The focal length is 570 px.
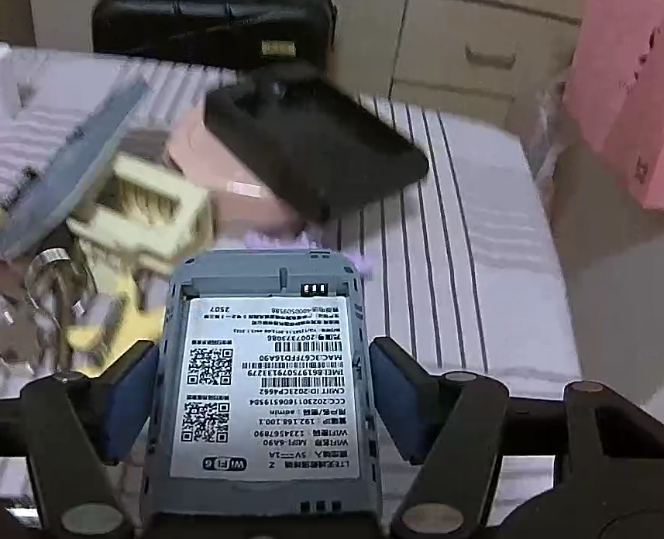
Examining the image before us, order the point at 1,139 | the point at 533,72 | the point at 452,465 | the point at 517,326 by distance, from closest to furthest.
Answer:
1. the point at 452,465
2. the point at 517,326
3. the point at 1,139
4. the point at 533,72

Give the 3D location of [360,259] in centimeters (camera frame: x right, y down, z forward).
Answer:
(1.3, -0.4, 25.4)

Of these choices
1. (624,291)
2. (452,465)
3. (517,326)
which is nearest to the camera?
(452,465)

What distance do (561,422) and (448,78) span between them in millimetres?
1071

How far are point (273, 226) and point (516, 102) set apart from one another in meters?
0.982

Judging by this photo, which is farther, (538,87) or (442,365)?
(538,87)

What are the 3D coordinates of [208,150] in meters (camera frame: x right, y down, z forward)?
(-0.054, -0.052, 0.247)

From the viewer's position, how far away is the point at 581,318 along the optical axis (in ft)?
2.998

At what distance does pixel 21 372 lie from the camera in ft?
0.602

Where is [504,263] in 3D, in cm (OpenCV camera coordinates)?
(8.2, -0.2, 26.7)

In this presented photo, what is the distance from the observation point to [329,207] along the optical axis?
21.2 centimetres

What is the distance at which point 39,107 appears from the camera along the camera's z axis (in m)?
0.295

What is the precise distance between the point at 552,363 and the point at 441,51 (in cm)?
91.4

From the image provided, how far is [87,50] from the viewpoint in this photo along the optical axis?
0.988 m

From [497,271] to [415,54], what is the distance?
0.870 metres

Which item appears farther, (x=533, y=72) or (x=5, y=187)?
(x=533, y=72)

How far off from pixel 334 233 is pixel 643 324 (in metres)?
0.636

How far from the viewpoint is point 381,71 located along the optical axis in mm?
1056

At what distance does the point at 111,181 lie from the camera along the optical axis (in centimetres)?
22.8

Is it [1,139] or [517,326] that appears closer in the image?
[517,326]

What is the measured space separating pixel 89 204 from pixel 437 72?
3.151 ft

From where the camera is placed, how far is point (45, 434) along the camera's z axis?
0.073 metres

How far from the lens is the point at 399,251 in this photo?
261 millimetres
